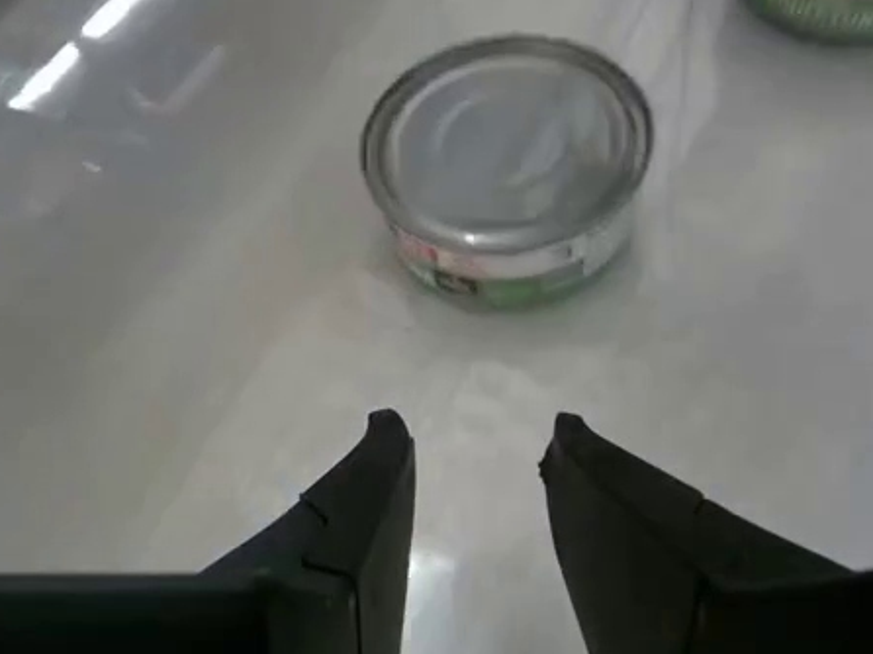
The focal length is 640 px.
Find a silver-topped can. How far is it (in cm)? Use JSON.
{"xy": [509, 136], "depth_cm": 19.3}
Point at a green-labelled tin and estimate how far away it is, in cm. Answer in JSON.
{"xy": [870, 12], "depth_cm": 21.1}
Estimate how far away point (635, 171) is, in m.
0.18
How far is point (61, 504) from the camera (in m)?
0.19
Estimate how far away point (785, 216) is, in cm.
19.9
